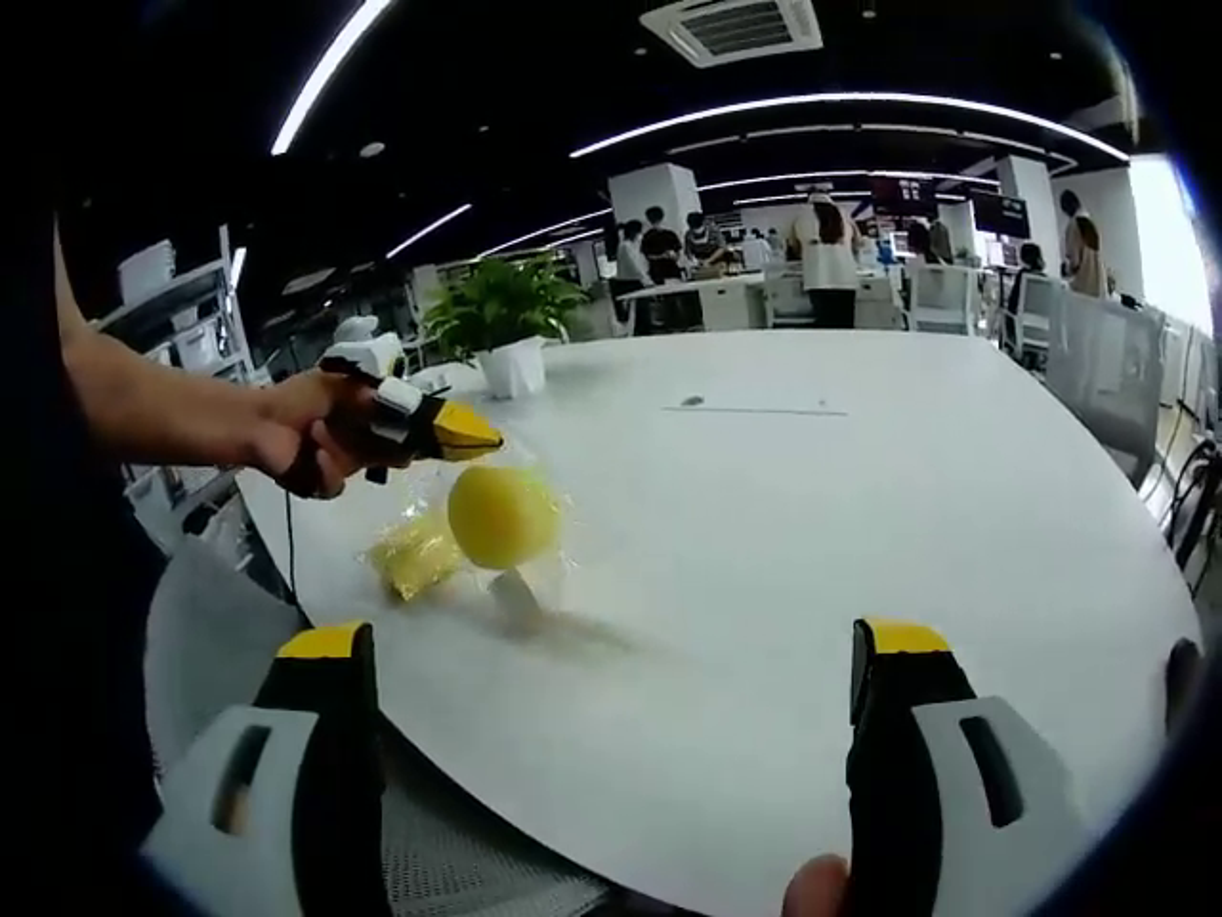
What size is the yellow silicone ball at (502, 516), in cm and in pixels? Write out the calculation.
Actual size ≈ 7.1 cm
Edges: (478, 467), (525, 561)
Size in the image = √((525 − 478)² + (561 − 467)²) = 105 px
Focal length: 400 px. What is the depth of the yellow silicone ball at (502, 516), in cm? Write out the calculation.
Depth = focal length × actual size / size in the image = 400 × 7.1 / 105 = 27.0 cm
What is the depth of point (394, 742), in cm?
19.4
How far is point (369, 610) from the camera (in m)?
0.33
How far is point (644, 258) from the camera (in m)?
3.94
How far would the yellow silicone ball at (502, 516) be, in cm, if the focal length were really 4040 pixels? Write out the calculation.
Depth = focal length × actual size / size in the image = 4040 × 7.1 / 105 = 273.2 cm
